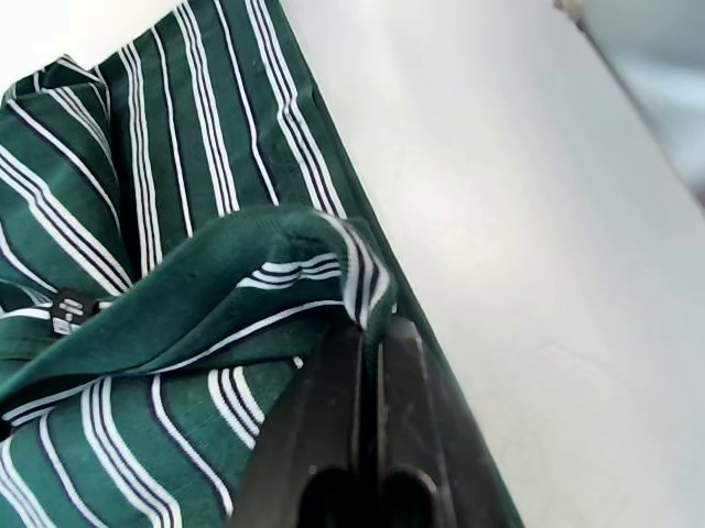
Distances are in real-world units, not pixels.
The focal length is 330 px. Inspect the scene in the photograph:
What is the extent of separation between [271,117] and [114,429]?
0.135 m

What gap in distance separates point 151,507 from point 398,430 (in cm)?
8.3

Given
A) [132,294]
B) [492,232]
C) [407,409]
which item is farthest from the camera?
[492,232]

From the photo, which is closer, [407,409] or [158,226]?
[407,409]

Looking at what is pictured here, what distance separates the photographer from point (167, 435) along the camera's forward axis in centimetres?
9.1

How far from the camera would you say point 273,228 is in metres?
0.083

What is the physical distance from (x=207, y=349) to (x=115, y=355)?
0.025 metres

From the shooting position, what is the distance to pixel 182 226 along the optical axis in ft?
0.452

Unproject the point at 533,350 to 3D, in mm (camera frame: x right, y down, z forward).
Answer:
(55, 20, 107)

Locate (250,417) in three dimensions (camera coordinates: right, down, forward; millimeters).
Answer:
(-30, 36, 91)

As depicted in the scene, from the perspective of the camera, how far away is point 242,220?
0.084 meters

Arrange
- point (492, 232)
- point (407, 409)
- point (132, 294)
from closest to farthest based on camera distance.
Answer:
1. point (407, 409)
2. point (132, 294)
3. point (492, 232)

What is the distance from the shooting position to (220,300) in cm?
9.1

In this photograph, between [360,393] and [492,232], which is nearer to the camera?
[360,393]

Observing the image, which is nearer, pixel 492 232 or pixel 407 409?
pixel 407 409

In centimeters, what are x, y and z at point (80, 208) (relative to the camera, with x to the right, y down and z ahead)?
(-10.8, -3.0, 12.8)

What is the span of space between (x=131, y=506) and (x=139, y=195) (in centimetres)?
12.1

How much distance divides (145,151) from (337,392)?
6.22 inches

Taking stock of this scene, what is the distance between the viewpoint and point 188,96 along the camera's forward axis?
16.0 cm

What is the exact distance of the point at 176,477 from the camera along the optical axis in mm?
91

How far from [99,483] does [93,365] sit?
3.3cm

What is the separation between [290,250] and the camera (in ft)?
0.271

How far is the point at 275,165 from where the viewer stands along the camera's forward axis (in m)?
0.134
